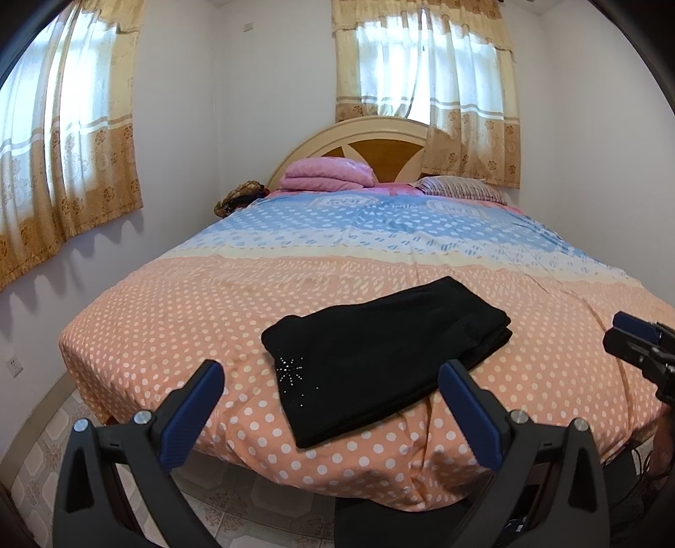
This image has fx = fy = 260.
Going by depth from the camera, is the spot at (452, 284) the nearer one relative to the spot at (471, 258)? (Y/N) Y
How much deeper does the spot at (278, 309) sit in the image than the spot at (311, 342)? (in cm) 11.6 cm
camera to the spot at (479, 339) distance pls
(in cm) 26.0 cm
